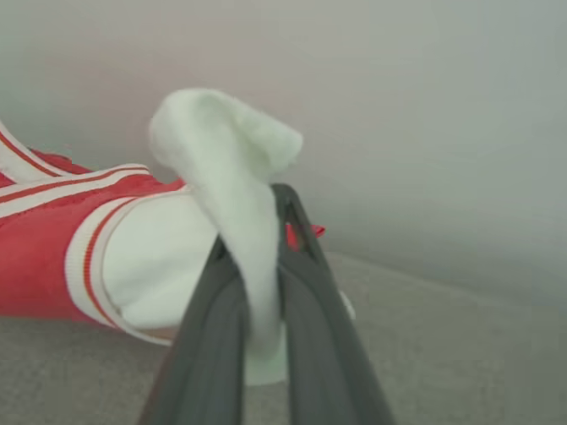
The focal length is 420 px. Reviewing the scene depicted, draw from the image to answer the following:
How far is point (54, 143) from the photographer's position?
0.496 metres

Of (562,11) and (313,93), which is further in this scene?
(313,93)

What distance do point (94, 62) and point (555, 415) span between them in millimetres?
469

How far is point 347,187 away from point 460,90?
0.150 m

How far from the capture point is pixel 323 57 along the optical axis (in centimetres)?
34.3

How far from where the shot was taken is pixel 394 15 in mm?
307

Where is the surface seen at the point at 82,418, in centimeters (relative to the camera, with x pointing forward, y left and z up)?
(22.3, 10.9, -11.1)

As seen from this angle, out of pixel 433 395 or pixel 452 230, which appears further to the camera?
pixel 452 230

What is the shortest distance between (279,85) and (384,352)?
0.238 m

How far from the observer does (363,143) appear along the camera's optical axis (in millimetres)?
399

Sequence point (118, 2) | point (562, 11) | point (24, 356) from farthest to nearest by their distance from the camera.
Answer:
point (118, 2), point (562, 11), point (24, 356)

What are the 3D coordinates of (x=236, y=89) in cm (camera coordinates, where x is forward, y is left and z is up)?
(38.4, 4.6, 11.9)

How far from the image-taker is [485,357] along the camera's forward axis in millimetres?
277

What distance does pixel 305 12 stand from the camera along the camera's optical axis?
1.043ft

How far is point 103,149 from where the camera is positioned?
1.585 ft

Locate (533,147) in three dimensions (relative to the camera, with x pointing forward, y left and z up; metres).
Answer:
(0.363, -0.217, 0.057)

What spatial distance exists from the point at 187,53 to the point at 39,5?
0.153m

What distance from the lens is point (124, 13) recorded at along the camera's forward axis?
13.80 inches

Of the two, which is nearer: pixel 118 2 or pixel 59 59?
pixel 118 2

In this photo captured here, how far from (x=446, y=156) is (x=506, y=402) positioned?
0.212 meters

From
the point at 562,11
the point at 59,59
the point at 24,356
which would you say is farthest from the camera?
the point at 59,59

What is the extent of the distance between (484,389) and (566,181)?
0.224 meters

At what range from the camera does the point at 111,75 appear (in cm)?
40.4
